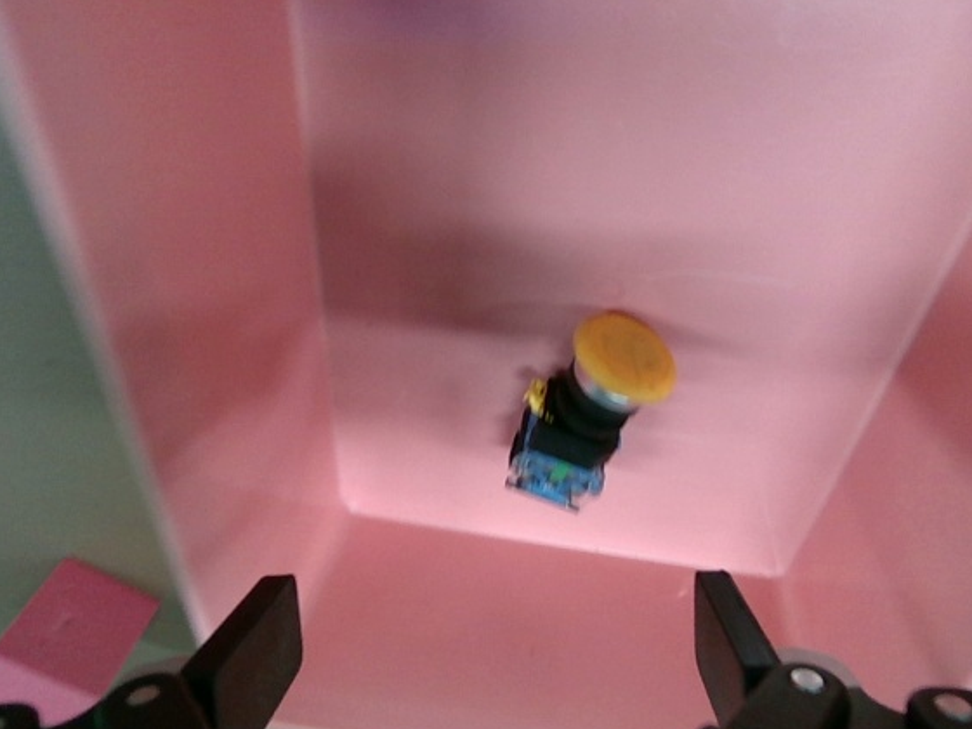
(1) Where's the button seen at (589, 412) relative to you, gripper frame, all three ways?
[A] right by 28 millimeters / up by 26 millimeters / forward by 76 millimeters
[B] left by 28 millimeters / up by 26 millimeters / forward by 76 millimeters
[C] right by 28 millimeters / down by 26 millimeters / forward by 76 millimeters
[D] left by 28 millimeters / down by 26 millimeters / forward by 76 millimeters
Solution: A
